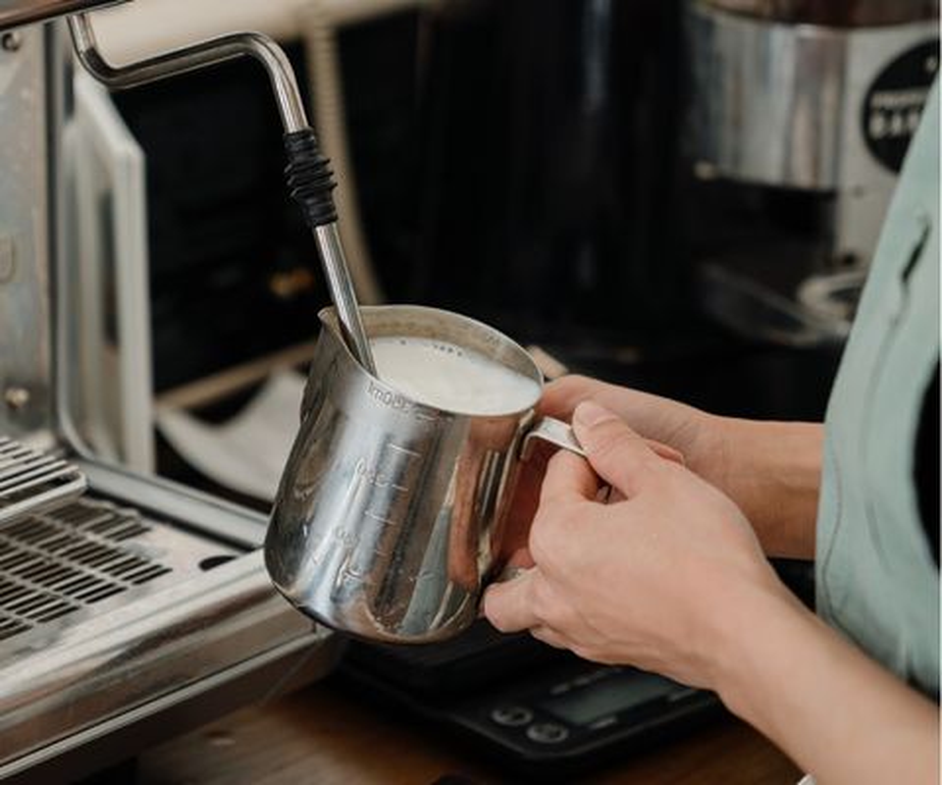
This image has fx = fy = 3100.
the black rubber grip on steam wand size along longest axis (inches): 1.3
the black rubber grip on steam wand grip opening (inches): 0.6
the stainless steel milk pitcher measured width (inches): 3.0
distance camera to the stainless steel milk pitcher (inches): 42.4
d(the digital scale near (530, 701), the metal pipe near (289, 120)) (inches): 13.5
